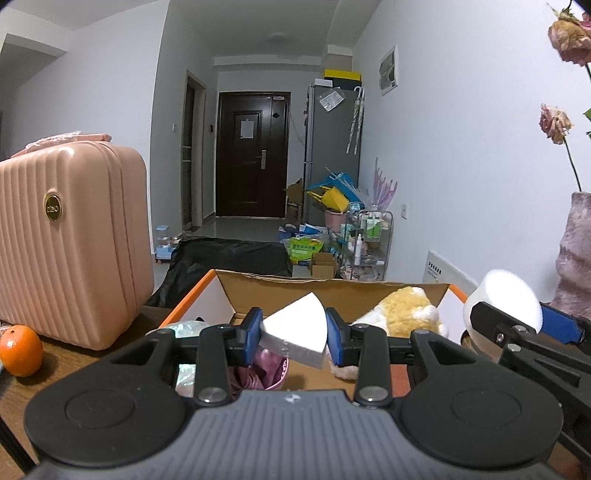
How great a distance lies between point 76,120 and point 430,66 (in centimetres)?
311.7

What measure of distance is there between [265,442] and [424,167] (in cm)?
154.7

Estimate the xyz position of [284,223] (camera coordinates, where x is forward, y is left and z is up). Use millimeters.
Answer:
(4450, 155, 380)

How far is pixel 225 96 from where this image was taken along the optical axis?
403.7cm

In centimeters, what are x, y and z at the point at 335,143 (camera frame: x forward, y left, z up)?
(265.7, -42.4, 105.1)

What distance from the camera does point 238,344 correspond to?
0.325 ft

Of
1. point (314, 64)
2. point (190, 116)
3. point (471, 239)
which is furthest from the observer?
point (314, 64)

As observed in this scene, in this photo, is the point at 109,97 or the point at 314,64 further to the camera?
the point at 314,64

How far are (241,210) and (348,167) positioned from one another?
7.915 feet

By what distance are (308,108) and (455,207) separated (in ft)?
6.661

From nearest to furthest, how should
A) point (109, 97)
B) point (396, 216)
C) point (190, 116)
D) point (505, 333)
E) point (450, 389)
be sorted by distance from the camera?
point (450, 389), point (505, 333), point (396, 216), point (109, 97), point (190, 116)

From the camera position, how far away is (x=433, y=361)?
7.2 cm

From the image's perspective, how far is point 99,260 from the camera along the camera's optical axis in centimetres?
22.6

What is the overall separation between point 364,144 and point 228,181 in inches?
104.43

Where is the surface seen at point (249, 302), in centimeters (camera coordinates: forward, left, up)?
(36.3, 6.0, -7.5)

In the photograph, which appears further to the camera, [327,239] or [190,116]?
[190,116]

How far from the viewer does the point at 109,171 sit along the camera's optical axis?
22.9 cm

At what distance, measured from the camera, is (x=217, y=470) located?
35mm

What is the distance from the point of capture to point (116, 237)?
252mm

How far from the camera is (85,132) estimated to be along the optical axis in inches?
79.15

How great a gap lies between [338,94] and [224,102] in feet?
7.911

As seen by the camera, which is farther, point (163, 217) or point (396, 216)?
point (163, 217)

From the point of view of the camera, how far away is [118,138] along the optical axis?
2.080 metres
